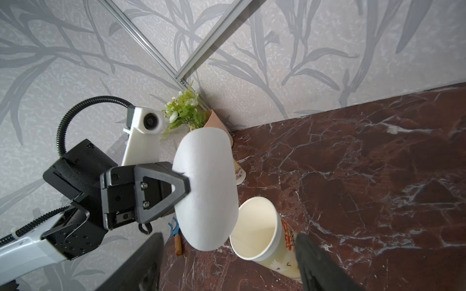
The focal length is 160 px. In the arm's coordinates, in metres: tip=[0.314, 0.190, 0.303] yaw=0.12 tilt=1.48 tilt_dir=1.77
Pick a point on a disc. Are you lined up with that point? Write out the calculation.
Disc: at (206, 188)
Spot straight below the gripper: below the picture
Error right in the picture ~ -0.036 m
Error up in the picture ~ 0.064 m
Picture right, in the arm's axes = (cos(yaw), sin(yaw)) = (cos(0.12), sin(0.12)) = (0.993, 0.120)
Picture up, in the arm's axes = (-sin(yaw), cos(yaw)) = (-0.120, 0.993)
Move = error right * picture right + error up * picture up = -0.036 * (0.993, 0.120) + 0.064 * (-0.120, 0.993) = (-0.043, 0.059) m
New position = tip + move = (0.314, 0.190) + (-0.043, 0.059) = (0.271, 0.249) m
Distance to move = sqrt((-0.043)**2 + 0.059**2) = 0.073 m
Lined up (within 0.02 m)? 0.073 >= 0.02, so no
